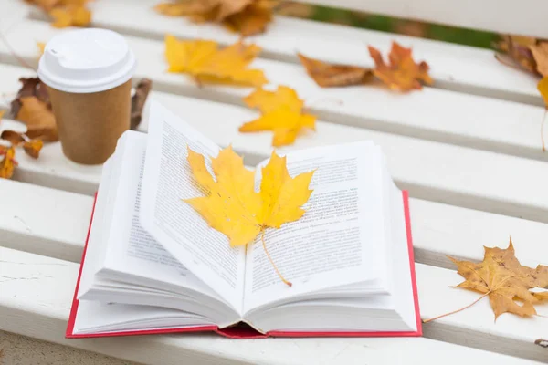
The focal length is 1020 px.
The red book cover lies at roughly 0.835 m from the camera.
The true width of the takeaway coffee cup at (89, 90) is 0.073 m.
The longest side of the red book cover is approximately 0.284 m.
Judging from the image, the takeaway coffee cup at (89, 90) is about 0.120 m long.
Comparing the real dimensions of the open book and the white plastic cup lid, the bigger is the open book.
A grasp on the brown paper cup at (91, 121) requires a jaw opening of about 0.083 m.
